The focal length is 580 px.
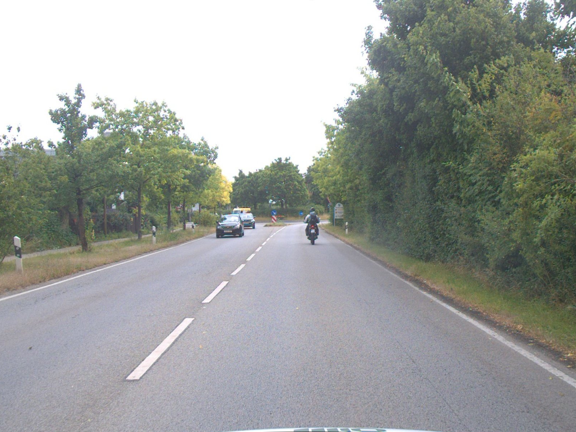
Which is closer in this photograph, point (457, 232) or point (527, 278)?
point (527, 278)

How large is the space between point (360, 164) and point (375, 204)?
1.82 metres

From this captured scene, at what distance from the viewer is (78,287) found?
1319cm

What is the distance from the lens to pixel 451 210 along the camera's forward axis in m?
12.5

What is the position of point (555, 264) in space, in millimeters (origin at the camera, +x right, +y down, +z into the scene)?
(4352, 758, 9299)

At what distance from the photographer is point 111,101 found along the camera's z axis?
3249 cm

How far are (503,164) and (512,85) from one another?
206 cm

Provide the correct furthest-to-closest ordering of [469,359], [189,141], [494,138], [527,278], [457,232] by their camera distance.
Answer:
[189,141] > [457,232] > [494,138] > [527,278] > [469,359]

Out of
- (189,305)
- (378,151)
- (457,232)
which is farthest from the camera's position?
(378,151)

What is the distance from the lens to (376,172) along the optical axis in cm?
2386

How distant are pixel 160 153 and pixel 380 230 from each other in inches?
511

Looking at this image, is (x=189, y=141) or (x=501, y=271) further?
(x=189, y=141)

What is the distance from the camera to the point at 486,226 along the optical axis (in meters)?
10.3

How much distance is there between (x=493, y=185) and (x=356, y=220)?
30.9m

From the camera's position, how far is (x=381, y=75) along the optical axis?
16.5 meters

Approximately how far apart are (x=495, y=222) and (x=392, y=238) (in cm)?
1291

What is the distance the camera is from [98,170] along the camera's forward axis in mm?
22804

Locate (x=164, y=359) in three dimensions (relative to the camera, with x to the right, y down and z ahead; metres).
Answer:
(-1.30, 1.44, 6.18)

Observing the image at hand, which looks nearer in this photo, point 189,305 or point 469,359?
point 469,359

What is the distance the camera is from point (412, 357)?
6.29 meters

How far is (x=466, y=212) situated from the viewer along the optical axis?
12.4 m

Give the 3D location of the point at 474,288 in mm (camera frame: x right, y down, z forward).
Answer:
(3616, 1338, 11163)

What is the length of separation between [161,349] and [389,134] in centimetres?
1508
